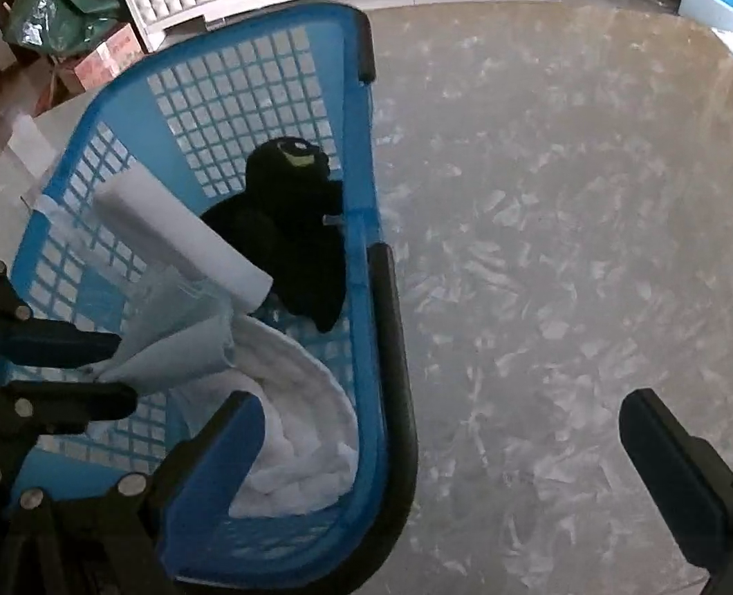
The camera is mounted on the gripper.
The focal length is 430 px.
- which one closer to camera, the spot at x=222, y=475 or the spot at x=422, y=363?
- The spot at x=222, y=475
- What's the as-the-crow-flies distance from the spot at x=422, y=363 to the spot at x=222, y=475? (Unit: meters)
- Approximately 0.153 m
- Which is further off, the spot at x=355, y=247 or the spot at x=666, y=399?
- The spot at x=666, y=399
- Along the viewing direction, how far away is the spot at x=83, y=273? (Unit: meters)
- Approximately 0.193 m
- does the camera sit more than 0.039 m from the spot at x=202, y=466
(Y/N)
- Y
- At what distance from the camera does the spot at x=412, y=240 appear? (Unit: meters)
- Approximately 0.262 m
- Measure how far the spot at x=666, y=399 and the spot at x=355, y=247 are from each other. (Unit: meters)
- Approximately 0.193 m
